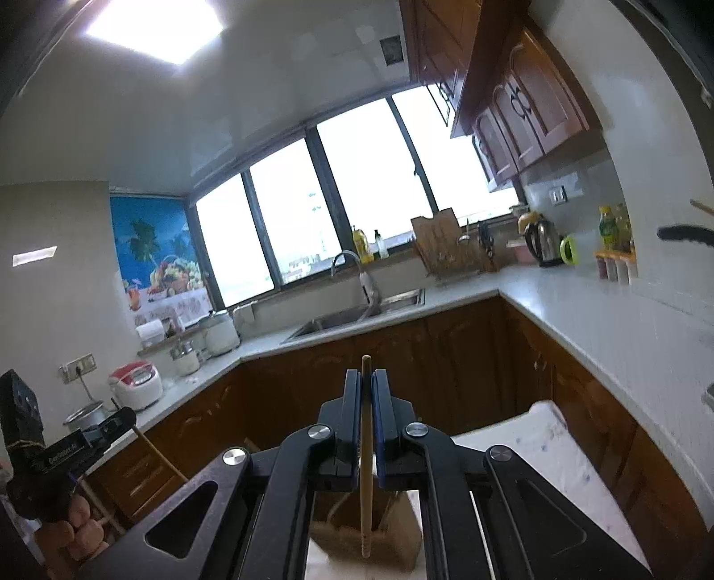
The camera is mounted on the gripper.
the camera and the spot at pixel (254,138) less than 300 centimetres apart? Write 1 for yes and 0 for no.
1

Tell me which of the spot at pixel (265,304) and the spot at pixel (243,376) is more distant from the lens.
the spot at pixel (265,304)

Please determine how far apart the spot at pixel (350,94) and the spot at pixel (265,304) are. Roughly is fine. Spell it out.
one hundred seventy-two centimetres

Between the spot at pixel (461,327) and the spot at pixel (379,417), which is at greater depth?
the spot at pixel (461,327)

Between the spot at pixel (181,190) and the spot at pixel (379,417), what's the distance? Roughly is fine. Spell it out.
two hundred seventy-seven centimetres

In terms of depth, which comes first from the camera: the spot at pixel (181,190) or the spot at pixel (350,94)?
the spot at pixel (350,94)

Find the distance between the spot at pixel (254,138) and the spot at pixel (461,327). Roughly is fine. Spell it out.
two hundred one centimetres

